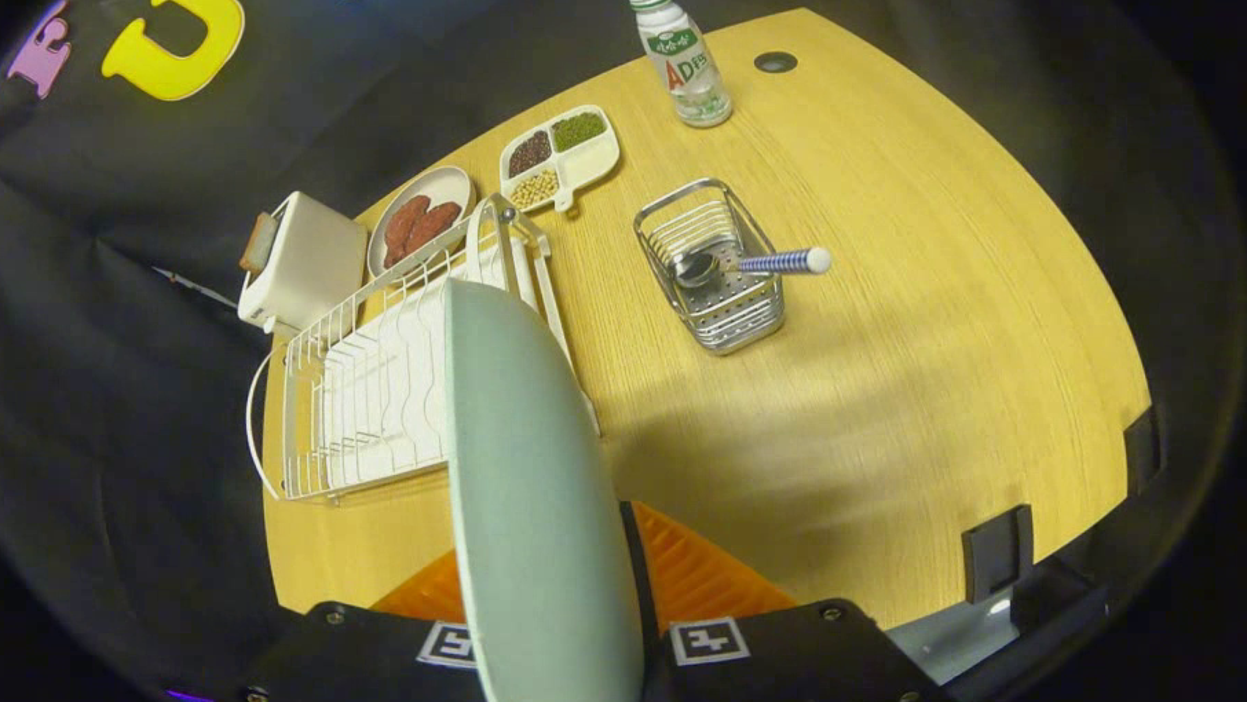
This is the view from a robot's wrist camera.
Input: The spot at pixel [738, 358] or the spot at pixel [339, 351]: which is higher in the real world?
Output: spot at pixel [339, 351]
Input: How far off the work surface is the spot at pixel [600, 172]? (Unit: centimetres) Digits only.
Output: 2.1
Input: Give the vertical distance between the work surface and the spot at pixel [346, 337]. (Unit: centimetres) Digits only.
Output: 4.0
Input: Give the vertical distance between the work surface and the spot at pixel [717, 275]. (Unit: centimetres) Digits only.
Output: 1.6
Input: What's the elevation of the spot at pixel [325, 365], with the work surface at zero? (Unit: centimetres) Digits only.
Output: 3.6
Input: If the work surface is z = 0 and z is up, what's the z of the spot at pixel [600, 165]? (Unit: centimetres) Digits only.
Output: 1.8
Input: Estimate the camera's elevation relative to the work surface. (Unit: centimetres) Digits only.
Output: 31.8
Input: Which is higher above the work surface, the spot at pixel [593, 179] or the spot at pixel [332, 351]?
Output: spot at pixel [332, 351]
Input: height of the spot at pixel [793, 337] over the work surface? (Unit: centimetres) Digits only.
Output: 0.0
